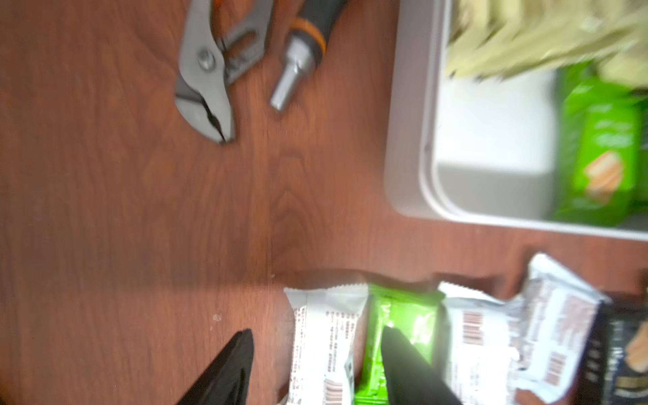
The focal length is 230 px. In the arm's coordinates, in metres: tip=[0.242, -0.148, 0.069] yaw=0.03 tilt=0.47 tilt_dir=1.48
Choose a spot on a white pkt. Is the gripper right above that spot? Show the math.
White pkt: at (327, 309)
Where the gripper would land: (315, 290)
Gap right in the image ≈ 0.007 m
Gap up in the image ≈ -0.010 m
Image right, in the arm's axes = (cos(yaw), sin(yaw)) = (cos(0.03), sin(0.03)) = (1.000, 0.030)
Image up, in the arm's axes = (-sin(yaw), cos(yaw)) = (-0.030, 1.000)
Move = gap right · image right + gap up · image up = 0.007 · (1.000, 0.030) + (-0.010) · (-0.030, 1.000) = (0.007, -0.010) m
Goal = tip + move = (0.242, -0.148) + (0.007, -0.010) = (0.249, -0.158) m
Length of the move = √(0.007² + (-0.010)²) = 0.012 m
Lined up (within 0.02 m)? 0.012 < 0.02, so yes
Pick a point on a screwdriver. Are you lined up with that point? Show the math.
Screwdriver: at (318, 16)
Where the gripper would land: (315, 290)
Gap right in the image ≈ 0.002 m
Gap up in the image ≈ 0.151 m
Image right, in the arm's axes = (cos(yaw), sin(yaw)) = (cos(0.03), sin(0.03)) = (1.000, 0.030)
Image up, in the arm's axes = (-sin(yaw), cos(yaw)) = (-0.030, 1.000)
Move = gap right · image right + gap up · image up = 0.002 · (1.000, 0.030) + 0.151 · (-0.030, 1.000) = (-0.003, 0.151) m
Goal = tip + move = (0.242, -0.148) + (-0.003, 0.151) = (0.239, 0.003) m
Length of the move = √((-0.003)² + 0.151²) = 0.151 m
Lined up (within 0.02 m)? 0.151 ≥ 0.02, so no
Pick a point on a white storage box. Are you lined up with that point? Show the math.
White storage box: at (473, 135)
Where the gripper would land: (315, 290)
Gap right in the image ≈ 0.110 m
Gap up in the image ≈ 0.096 m
Image right, in the arm's axes = (cos(yaw), sin(yaw)) = (cos(0.03), sin(0.03)) = (1.000, 0.030)
Image up, in the arm's axes = (-sin(yaw), cos(yaw)) = (-0.030, 1.000)
Move = gap right · image right + gap up · image up = 0.110 · (1.000, 0.030) + 0.096 · (-0.030, 1.000) = (0.107, 0.099) m
Goal = tip + move = (0.242, -0.148) + (0.107, 0.099) = (0.349, -0.049) m
Length of the move = √(0.107² + 0.099²) = 0.146 m
Lined up (within 0.02 m)? 0.146 ≥ 0.02, so no
